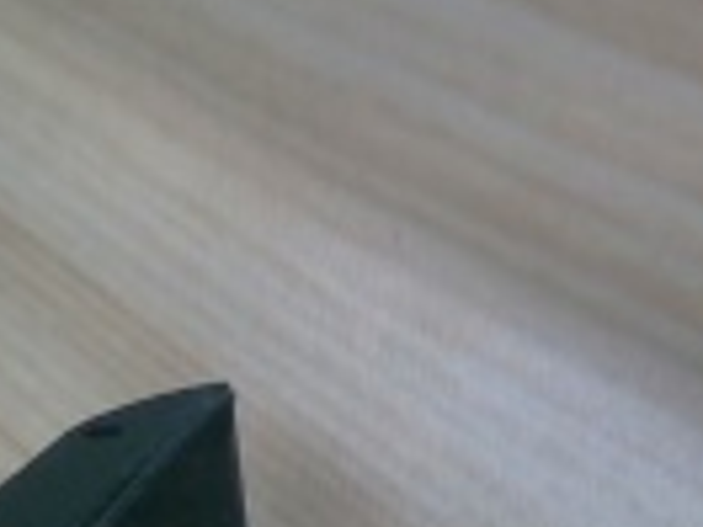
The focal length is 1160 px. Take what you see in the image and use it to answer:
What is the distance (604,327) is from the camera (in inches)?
4.72

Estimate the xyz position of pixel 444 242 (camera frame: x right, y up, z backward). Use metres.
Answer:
(0.011, 0.002, -0.130)

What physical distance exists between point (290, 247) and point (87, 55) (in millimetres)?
41

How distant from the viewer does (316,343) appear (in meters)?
0.126

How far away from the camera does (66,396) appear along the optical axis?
0.129 metres

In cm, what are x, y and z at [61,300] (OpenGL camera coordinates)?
(-3.0, -0.4, -13.7)

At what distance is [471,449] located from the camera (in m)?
0.116

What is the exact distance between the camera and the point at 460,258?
0.129 m

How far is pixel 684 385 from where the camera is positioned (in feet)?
0.375

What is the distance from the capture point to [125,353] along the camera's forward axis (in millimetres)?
131

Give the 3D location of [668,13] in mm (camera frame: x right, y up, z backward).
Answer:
(40, 32, -143)

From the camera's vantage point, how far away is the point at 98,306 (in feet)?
0.443

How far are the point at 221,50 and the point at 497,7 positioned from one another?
3.5cm

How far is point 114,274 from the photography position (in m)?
0.137
